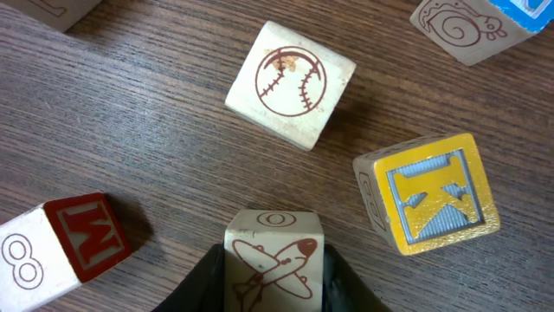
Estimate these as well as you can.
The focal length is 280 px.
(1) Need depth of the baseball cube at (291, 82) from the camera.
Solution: 8.2 cm
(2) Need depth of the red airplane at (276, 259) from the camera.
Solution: 8.3 cm
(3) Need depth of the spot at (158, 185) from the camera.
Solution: 11.8 cm
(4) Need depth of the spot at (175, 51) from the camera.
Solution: 11.6 cm
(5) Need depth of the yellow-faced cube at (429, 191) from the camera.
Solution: 8.0 cm
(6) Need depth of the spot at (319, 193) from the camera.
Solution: 11.3 cm
